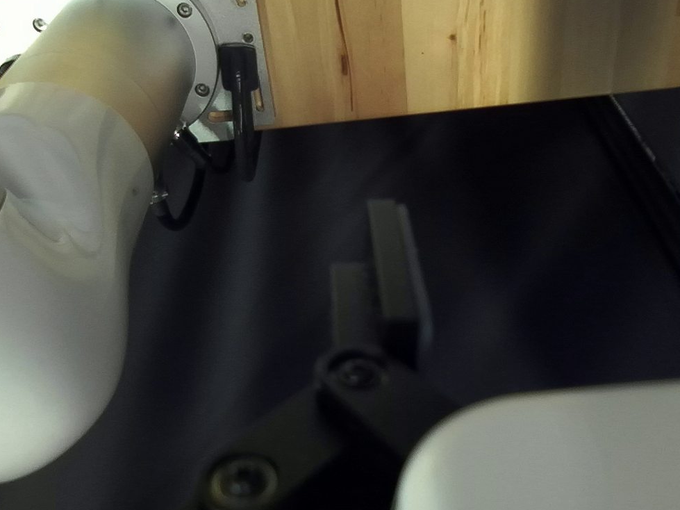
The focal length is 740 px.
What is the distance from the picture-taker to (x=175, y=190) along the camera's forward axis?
56.4 centimetres

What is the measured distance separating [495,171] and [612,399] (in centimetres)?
77.2

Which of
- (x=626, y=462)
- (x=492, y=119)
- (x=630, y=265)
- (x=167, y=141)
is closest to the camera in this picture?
(x=626, y=462)

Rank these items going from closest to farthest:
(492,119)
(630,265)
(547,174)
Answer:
1. (630,265)
2. (547,174)
3. (492,119)

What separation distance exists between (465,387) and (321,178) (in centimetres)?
33.2

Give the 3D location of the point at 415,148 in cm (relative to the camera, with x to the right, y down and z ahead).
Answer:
(8.9, -12.7, 88.1)

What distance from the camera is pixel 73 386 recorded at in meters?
0.271

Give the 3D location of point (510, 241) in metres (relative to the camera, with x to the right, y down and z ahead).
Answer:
(0.170, -0.014, 0.746)

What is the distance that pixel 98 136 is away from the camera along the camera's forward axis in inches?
12.87

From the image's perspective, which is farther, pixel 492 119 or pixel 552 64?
pixel 492 119

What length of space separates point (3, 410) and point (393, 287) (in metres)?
0.199

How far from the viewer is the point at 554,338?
64.8 centimetres

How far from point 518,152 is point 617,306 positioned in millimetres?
249

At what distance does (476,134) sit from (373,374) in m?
0.817

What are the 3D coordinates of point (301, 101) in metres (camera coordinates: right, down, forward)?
(-0.028, -0.109, 0.518)

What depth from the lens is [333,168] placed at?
2.857 feet

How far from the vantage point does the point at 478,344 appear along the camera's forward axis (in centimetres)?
65.3

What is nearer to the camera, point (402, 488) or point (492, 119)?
point (402, 488)

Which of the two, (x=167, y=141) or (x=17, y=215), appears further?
(x=167, y=141)

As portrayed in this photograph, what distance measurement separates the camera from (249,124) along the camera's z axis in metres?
0.517

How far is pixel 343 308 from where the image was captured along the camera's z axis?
0.403 ft

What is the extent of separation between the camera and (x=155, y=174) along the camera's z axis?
1.222ft

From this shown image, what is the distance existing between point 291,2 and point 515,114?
1.644 feet
